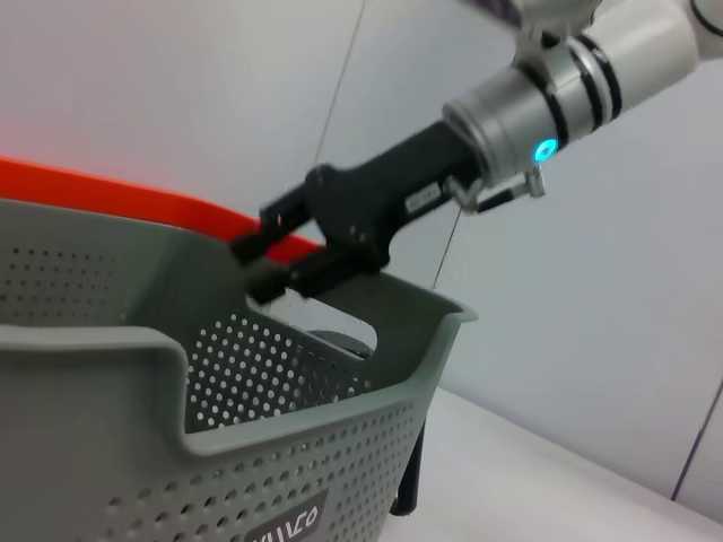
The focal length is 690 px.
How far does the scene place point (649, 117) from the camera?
0.860 metres

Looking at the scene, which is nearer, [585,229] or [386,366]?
[386,366]

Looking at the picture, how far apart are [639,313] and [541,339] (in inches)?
4.91

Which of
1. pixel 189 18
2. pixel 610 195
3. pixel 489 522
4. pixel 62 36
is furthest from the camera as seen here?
pixel 610 195

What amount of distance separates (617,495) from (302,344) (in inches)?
18.32

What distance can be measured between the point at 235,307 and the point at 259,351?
3.8 centimetres

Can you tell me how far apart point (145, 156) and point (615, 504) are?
0.585m

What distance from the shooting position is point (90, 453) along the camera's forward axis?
17.9 cm

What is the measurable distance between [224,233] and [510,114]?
0.234 m

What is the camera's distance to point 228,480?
23.3 centimetres

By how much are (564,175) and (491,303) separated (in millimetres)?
194

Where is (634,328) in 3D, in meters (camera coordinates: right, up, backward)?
(0.349, -0.065, -0.862)

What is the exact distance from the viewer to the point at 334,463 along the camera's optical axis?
0.982 ft

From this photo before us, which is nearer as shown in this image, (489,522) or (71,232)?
(71,232)

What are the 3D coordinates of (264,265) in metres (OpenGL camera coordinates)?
(-0.065, 0.007, -0.506)

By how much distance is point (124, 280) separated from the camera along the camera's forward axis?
1.614ft

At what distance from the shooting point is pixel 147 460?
19.6 cm

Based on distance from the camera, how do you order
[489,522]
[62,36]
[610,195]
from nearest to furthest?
1. [62,36]
2. [489,522]
3. [610,195]

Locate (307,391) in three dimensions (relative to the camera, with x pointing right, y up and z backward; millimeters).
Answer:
(-32, -81, -484)

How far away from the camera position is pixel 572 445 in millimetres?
892

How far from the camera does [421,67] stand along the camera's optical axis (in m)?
0.766

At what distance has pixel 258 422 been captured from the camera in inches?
9.33

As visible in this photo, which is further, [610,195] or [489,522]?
[610,195]
